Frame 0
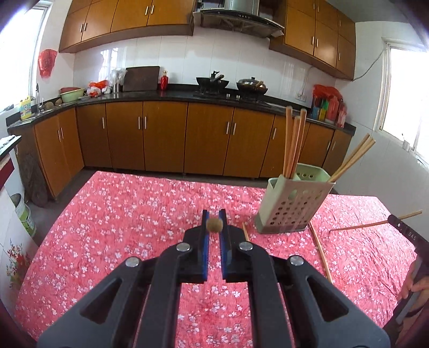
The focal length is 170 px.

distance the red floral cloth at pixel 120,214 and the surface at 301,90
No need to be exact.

about 2.3 m

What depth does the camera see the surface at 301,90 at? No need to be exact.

about 1.7 m

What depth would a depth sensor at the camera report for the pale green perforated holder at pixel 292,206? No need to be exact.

about 0.3 m

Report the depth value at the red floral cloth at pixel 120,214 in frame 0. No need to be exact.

about 0.3 m

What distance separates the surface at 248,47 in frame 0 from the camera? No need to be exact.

about 1.4 m

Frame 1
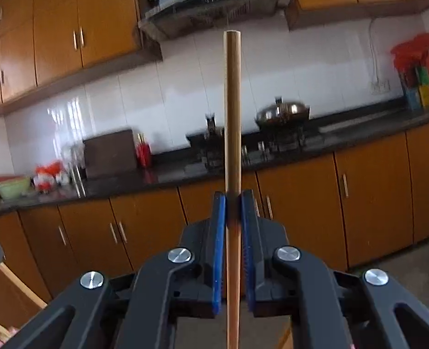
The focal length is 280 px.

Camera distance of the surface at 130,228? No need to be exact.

about 1.4 m

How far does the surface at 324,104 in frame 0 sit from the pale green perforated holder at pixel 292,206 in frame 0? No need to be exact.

about 2.1 m

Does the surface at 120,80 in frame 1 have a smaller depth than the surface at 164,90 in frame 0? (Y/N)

N

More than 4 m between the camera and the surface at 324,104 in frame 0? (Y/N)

N

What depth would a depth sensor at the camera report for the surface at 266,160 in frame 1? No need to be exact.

about 1.3 m

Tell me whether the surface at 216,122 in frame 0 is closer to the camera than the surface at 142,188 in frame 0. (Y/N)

N

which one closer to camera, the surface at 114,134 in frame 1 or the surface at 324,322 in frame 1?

the surface at 324,322 in frame 1

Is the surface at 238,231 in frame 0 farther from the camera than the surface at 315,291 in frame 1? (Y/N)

Y

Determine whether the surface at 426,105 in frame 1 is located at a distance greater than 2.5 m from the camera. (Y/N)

N

